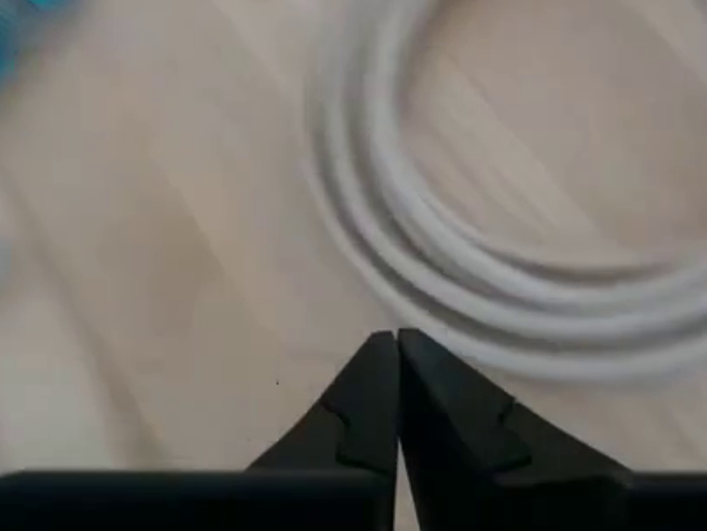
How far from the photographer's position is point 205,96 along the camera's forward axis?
0.178 m

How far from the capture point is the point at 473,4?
16.5cm

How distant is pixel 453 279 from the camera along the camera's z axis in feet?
0.516

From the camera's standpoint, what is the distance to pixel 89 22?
19.1 cm

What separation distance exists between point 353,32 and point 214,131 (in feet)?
0.172

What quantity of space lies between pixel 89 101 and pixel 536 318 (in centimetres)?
15.7

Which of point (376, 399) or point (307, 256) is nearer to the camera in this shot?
point (376, 399)

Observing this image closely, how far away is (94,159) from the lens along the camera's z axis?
0.183m

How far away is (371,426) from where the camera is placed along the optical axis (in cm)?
6.7

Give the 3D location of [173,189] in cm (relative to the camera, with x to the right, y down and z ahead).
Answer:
(-5.6, -2.4, 17.6)

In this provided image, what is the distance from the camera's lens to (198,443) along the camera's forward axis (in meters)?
0.164

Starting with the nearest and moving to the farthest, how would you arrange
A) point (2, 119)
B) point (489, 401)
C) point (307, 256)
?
1. point (489, 401)
2. point (307, 256)
3. point (2, 119)

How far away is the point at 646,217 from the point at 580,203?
0.016 metres

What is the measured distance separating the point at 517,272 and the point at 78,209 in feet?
0.452

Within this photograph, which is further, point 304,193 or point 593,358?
point 304,193

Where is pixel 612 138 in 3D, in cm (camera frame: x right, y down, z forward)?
(6.9, -3.4, 15.3)

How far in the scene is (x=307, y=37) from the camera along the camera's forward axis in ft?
0.570
